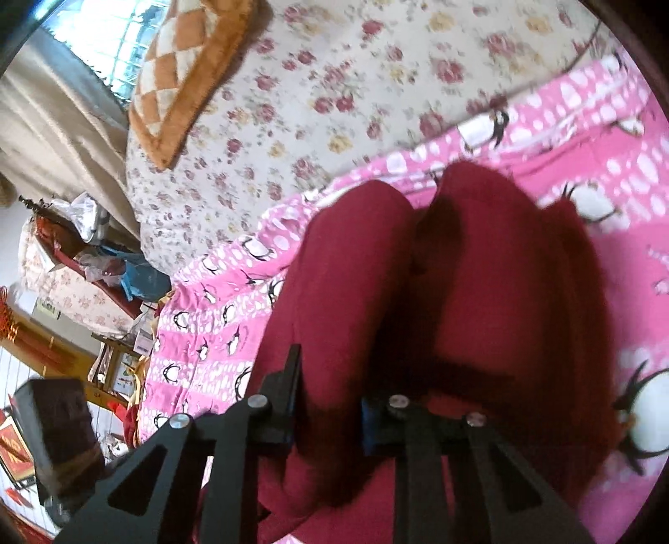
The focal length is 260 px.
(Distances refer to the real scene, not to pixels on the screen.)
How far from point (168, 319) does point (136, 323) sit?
1095 millimetres

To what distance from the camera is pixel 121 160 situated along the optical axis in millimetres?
597

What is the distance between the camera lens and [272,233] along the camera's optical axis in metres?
0.33

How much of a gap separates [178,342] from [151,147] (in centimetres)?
46.8

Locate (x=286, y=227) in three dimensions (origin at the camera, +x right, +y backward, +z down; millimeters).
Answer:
(-46, -314, -74)

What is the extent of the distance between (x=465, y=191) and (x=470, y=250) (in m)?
0.04

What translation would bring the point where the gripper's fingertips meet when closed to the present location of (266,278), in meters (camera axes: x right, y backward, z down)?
(-0.095, -0.295, -0.049)

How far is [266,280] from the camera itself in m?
0.41

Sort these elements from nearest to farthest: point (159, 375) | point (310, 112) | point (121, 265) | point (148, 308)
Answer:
point (310, 112) < point (159, 375) < point (121, 265) < point (148, 308)

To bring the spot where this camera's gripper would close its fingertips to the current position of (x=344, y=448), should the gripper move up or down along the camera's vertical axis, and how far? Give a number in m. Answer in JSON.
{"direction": "down", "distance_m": 0.024}

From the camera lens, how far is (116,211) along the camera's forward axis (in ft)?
2.35

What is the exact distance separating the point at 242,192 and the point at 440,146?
29.7 centimetres

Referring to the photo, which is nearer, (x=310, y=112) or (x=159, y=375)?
(x=310, y=112)

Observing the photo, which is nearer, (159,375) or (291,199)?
(291,199)

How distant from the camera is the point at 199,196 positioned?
1.507ft

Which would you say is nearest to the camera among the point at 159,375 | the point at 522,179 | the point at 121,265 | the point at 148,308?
the point at 522,179

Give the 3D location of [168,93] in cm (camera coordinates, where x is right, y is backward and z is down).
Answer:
(-26.1, -28.0, -32.6)

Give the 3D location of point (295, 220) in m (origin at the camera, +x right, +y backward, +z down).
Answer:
(-0.034, -0.307, -0.081)

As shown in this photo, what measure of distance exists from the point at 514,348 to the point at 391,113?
221 millimetres

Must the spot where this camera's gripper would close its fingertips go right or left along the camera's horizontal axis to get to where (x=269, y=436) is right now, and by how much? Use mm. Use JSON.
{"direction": "left", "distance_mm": 17}

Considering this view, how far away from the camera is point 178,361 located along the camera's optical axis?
1.794 ft

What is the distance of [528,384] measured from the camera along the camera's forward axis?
0.08m

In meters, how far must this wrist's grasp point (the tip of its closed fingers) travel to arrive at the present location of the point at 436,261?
0.08

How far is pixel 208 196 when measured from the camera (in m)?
0.44

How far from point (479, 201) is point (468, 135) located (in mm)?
91

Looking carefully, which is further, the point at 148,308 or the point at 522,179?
the point at 148,308

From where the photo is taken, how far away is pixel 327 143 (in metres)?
0.25
